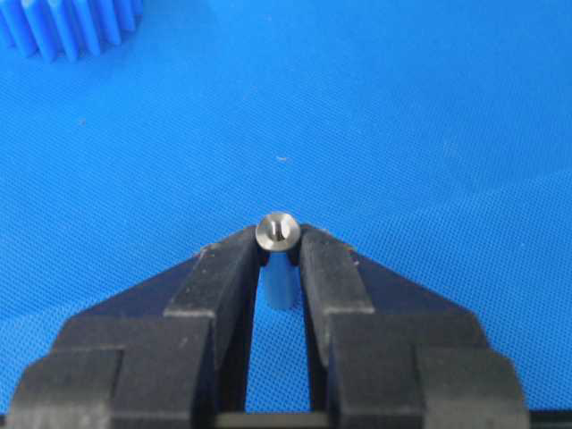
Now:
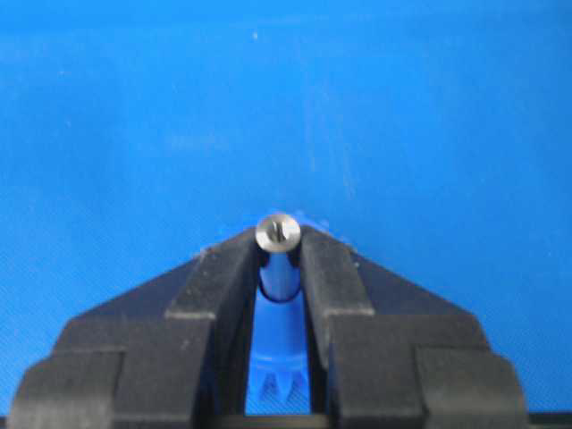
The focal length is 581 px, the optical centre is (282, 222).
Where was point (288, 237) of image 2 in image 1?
moved
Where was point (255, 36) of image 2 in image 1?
out of view
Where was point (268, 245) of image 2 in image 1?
moved
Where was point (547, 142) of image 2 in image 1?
out of view
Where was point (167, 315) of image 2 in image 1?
on the gripper
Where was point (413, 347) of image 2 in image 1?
on the gripper
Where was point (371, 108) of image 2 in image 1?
out of view
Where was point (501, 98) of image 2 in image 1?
out of view
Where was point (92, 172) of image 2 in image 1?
out of view
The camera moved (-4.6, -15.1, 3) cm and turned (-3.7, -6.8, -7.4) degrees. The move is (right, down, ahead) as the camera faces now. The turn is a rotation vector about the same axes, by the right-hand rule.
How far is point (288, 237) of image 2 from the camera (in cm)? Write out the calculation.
Match in image 1: it moved, so can't triangulate
Depth ≈ 13.9 cm
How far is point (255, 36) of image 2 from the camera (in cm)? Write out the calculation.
Match in image 1: out of view, so can't triangulate
Depth ≈ 27.6 cm
